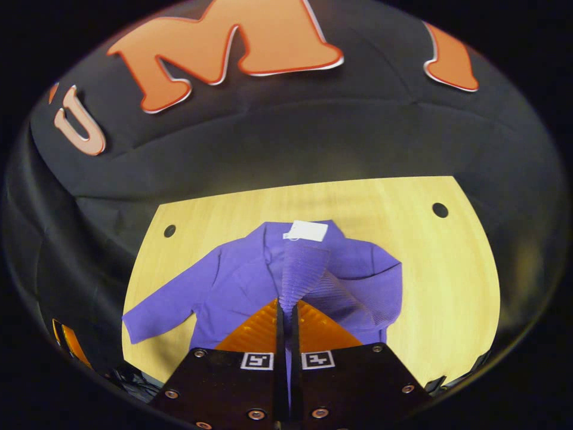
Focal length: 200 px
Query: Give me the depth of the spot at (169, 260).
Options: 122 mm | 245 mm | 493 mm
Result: 493 mm
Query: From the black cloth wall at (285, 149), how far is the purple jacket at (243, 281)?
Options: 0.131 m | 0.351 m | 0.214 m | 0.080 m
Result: 0.351 m
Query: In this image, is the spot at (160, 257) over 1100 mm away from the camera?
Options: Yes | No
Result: No
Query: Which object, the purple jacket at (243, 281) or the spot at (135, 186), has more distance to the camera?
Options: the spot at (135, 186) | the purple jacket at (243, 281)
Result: the spot at (135, 186)
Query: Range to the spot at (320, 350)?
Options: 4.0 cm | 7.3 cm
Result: 7.3 cm
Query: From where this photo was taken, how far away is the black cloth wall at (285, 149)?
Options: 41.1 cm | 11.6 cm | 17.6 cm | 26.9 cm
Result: 41.1 cm
